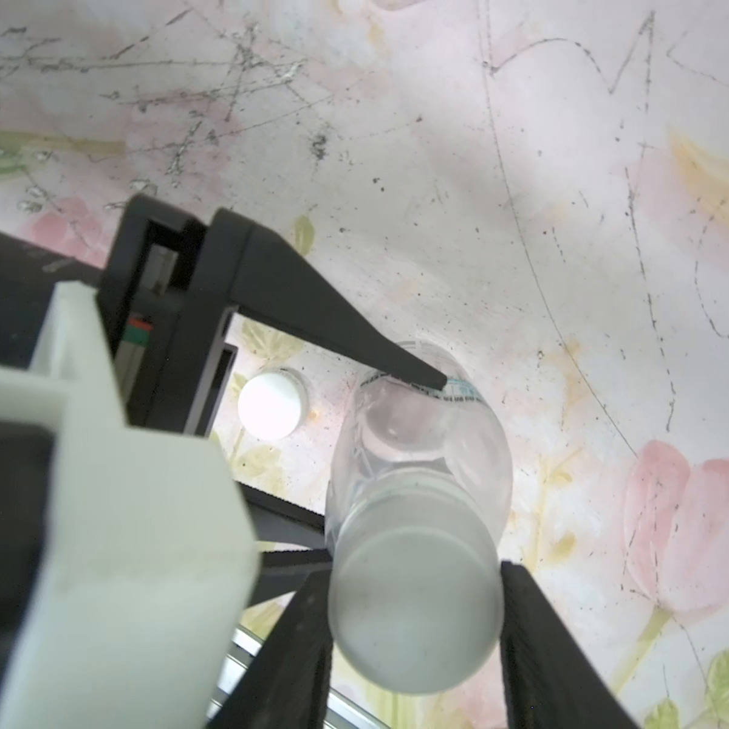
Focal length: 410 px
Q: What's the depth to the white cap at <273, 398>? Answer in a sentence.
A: From the look of it, the white cap at <273, 398> is 24.8 cm from the camera.
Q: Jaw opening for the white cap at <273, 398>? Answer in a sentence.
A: The white cap at <273, 398> is roughly 4.2 cm across.
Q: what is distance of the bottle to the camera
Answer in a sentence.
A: In camera coordinates, the bottle has a depth of 10.4 cm.
